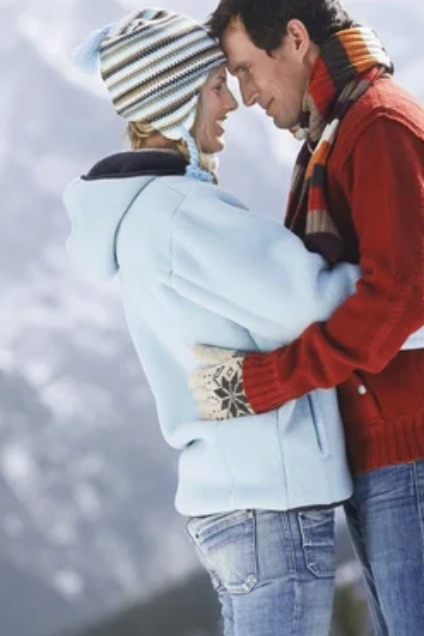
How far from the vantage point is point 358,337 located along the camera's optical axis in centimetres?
299

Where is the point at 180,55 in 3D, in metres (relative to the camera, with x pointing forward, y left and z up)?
(3.30, 0.08, 0.69)

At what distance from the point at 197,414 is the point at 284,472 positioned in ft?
1.06

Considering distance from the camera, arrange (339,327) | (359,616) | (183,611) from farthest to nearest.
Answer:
(183,611) > (359,616) > (339,327)

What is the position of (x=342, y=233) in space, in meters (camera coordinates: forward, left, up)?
(3.27, -0.34, 0.22)

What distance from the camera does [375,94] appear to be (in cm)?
314

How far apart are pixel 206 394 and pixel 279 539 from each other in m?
0.41

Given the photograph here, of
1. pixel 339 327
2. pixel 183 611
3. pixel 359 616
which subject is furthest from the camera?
pixel 183 611

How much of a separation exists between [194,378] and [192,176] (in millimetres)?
533

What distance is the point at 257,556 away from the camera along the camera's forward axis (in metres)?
3.16

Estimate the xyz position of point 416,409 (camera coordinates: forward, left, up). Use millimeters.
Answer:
(3169, -516, -231)

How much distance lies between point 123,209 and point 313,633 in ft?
3.90

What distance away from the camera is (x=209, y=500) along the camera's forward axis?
325 cm

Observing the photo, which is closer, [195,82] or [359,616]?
[195,82]

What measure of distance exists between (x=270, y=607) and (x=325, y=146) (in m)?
1.17

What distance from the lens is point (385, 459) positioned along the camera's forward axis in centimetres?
318

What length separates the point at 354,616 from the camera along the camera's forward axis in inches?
750

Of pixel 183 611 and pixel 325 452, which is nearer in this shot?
pixel 325 452

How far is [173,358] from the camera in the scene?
339 centimetres

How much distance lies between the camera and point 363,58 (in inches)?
127

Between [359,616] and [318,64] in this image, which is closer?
[318,64]

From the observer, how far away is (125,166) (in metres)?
3.30

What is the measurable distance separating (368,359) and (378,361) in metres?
0.03
